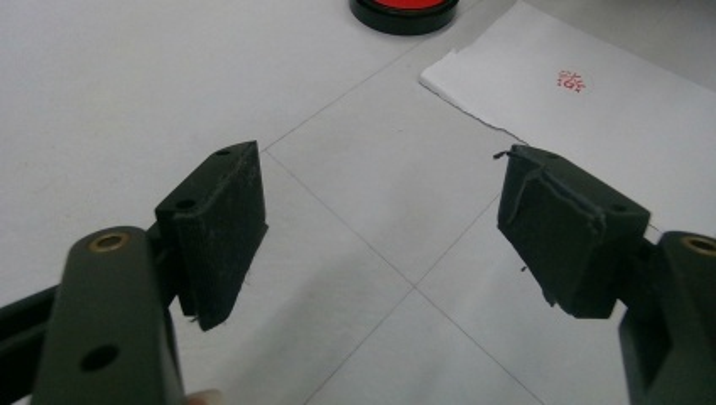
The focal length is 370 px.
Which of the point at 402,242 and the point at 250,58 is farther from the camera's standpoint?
the point at 250,58

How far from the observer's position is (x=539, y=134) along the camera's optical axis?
181 millimetres

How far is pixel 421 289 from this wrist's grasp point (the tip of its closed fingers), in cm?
5.4

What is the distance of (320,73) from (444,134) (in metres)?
0.076

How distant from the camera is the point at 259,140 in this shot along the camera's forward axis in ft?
0.574

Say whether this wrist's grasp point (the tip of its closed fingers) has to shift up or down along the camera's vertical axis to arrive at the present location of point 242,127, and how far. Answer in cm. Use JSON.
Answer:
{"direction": "up", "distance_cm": 3.2}

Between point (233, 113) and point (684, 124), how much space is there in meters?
0.231

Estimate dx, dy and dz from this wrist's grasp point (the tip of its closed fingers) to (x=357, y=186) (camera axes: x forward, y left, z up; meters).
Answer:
(0.056, 0.005, 0.003)

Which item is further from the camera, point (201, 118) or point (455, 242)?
point (201, 118)

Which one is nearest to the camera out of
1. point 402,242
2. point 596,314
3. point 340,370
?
point 596,314

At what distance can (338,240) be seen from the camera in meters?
0.150

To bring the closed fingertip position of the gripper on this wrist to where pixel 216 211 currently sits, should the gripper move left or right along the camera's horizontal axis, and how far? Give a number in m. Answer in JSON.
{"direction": "left", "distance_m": 0.034}

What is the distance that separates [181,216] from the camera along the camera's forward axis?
69 millimetres

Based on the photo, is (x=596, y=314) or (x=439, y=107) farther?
(x=439, y=107)

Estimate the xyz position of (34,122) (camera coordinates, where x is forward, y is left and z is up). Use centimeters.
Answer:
(17.6, 15.7, 3.9)

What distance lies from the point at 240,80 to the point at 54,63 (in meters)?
0.102

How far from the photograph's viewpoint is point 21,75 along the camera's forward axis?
7.55 inches

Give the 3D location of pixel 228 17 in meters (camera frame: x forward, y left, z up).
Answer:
(0.222, 0.079, 0.113)

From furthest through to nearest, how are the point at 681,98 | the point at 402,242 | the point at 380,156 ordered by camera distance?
the point at 681,98, the point at 380,156, the point at 402,242

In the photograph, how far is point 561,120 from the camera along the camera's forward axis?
0.613ft

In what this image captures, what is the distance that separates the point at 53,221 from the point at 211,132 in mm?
74

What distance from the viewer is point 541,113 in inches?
7.42

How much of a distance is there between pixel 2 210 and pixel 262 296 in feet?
0.386

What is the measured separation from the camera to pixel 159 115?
0.181m

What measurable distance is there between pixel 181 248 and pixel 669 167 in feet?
0.693

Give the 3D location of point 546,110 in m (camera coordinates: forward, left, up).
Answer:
(0.190, -0.098, 0.048)

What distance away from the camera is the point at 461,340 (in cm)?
13.2
